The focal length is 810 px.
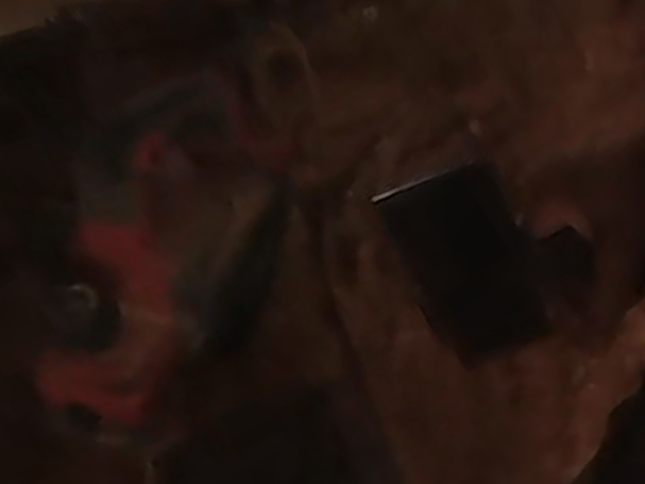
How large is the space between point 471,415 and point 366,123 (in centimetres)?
64.0

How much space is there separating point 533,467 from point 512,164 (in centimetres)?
58.8

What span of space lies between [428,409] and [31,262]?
0.697 meters

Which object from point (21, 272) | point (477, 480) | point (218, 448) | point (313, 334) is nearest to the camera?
point (218, 448)

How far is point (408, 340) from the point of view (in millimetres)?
1370

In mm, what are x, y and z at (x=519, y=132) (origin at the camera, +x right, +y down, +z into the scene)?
(394, -219, 1585)

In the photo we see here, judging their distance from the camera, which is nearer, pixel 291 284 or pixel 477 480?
pixel 291 284

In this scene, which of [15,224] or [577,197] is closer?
[577,197]

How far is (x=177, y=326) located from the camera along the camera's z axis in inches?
22.00

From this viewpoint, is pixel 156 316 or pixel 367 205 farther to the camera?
pixel 367 205

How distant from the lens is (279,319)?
0.593m

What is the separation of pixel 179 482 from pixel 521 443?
3.050 feet

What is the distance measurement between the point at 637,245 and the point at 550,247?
0.047 metres

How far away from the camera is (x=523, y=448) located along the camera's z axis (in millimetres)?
1297

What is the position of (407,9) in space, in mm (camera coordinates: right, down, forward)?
(203, -541, 1898)

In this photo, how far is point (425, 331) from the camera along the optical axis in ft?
4.505

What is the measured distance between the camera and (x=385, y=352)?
1362mm

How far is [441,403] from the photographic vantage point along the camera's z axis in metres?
1.328

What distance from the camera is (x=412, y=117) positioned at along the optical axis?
5.599 feet

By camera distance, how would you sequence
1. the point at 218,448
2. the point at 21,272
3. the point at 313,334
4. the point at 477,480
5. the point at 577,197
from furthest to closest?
the point at 21,272 → the point at 477,480 → the point at 313,334 → the point at 218,448 → the point at 577,197

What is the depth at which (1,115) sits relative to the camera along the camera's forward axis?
5.159ft

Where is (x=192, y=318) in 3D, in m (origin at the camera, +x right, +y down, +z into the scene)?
(-0.083, 0.051, 0.562)

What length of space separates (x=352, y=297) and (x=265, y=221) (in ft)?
2.685
